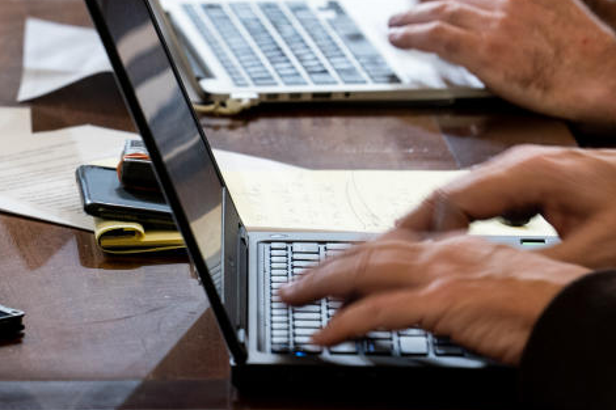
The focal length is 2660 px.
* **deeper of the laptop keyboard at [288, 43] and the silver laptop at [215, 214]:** laptop keyboard
